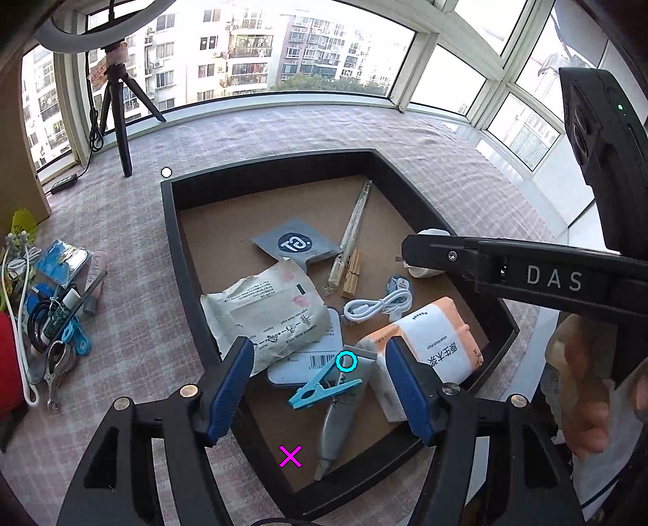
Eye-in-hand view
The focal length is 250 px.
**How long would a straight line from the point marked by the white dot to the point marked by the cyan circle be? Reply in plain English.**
Around 353 mm, point to point.

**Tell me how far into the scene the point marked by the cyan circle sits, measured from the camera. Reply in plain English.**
The depth is 186 mm.

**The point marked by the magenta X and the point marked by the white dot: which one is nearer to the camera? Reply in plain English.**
The point marked by the magenta X is the nearer one.

